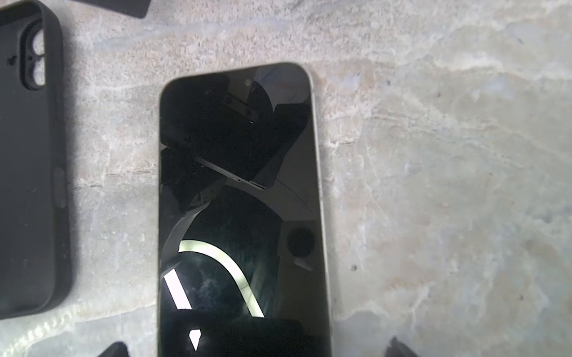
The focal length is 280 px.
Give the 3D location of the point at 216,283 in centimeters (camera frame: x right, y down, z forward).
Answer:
(-3.0, 4.2, 11.4)

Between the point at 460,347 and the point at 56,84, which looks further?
the point at 56,84

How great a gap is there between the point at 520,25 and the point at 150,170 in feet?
0.582

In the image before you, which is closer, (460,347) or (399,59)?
(460,347)

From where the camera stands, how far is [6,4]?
6.15 inches

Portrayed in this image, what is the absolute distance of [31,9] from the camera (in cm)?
14.5

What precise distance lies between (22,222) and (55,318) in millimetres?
47

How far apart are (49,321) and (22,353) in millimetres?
18

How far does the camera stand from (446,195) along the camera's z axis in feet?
0.402

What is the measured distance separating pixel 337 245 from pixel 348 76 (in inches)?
2.88

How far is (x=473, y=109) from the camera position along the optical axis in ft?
0.429

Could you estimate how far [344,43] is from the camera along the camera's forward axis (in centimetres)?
14.1

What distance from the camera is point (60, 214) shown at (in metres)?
0.122

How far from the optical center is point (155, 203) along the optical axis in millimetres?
126

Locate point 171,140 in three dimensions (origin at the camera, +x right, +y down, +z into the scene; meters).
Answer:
(-0.054, -0.016, 0.127)

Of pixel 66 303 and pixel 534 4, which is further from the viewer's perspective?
pixel 534 4

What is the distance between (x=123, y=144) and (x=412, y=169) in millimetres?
134

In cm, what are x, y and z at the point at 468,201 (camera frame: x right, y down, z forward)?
(7.3, 1.0, 12.2)

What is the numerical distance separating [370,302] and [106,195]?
0.419 feet

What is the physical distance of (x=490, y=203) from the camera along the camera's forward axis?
0.398 ft

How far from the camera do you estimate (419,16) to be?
0.142 meters
